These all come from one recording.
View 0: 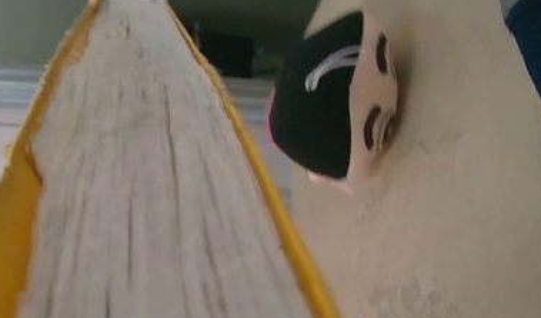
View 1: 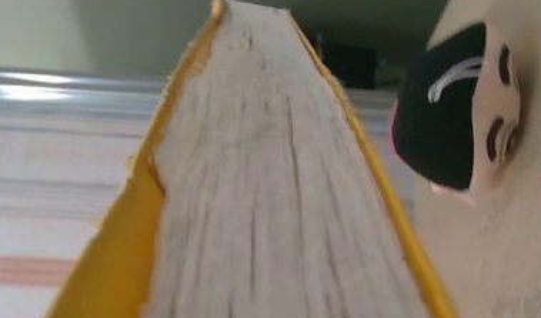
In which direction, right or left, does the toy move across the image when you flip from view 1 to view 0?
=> left
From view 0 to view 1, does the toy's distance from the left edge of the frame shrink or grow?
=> grow
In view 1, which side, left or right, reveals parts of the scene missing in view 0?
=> left
